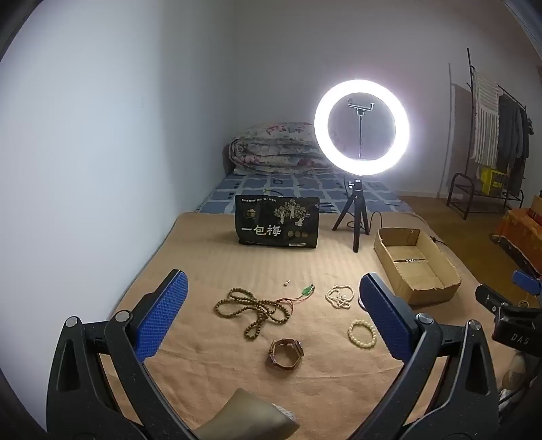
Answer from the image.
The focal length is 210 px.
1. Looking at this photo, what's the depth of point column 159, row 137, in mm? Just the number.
572
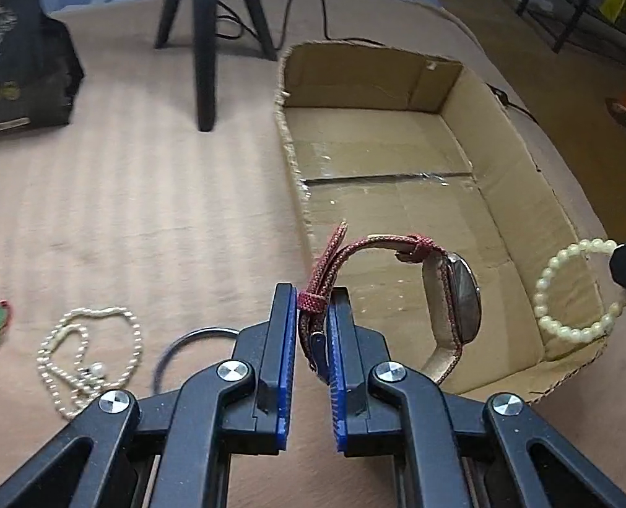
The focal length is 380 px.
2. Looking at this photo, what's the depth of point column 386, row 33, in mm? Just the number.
398
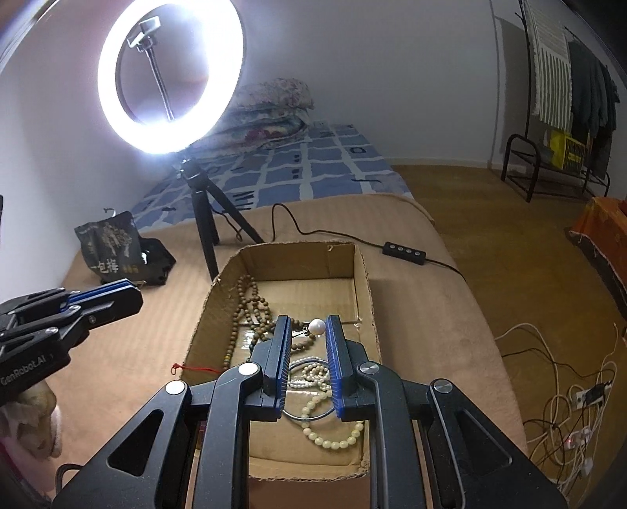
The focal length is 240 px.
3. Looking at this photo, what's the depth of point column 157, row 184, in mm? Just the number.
967
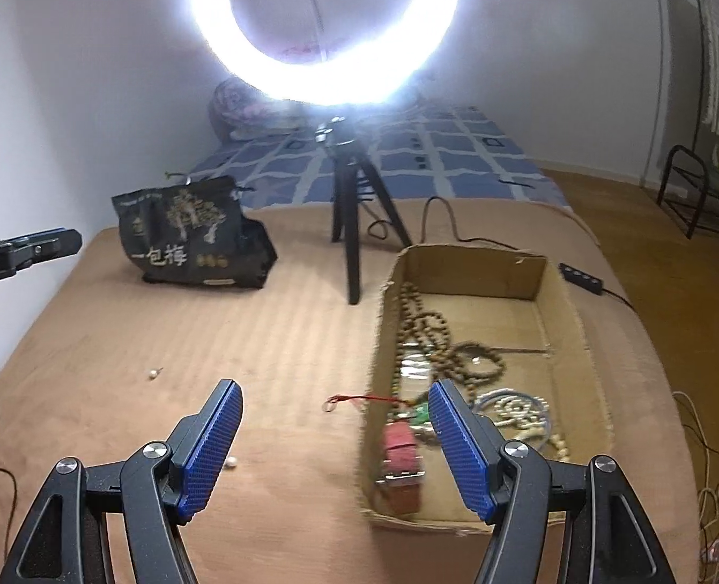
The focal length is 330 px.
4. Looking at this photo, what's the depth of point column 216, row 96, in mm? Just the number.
910
